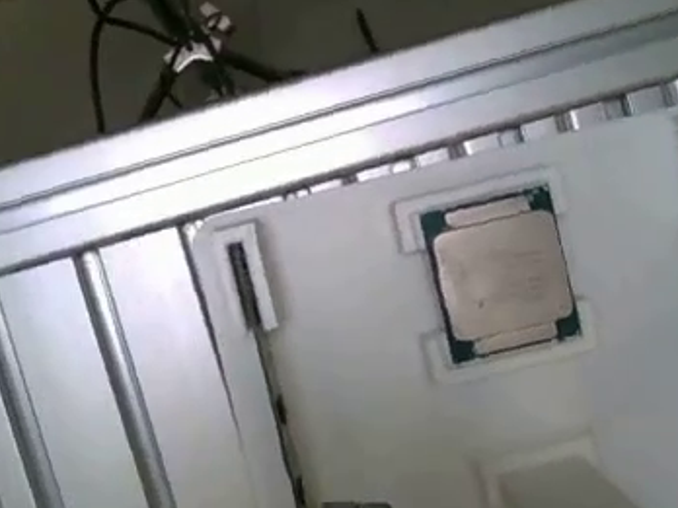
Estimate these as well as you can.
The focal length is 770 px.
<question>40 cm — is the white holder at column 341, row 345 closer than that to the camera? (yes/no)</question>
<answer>Yes</answer>
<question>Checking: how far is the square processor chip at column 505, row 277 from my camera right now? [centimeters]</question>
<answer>Around 25.9 cm</answer>
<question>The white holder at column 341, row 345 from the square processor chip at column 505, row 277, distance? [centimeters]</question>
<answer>Around 6.1 cm</answer>
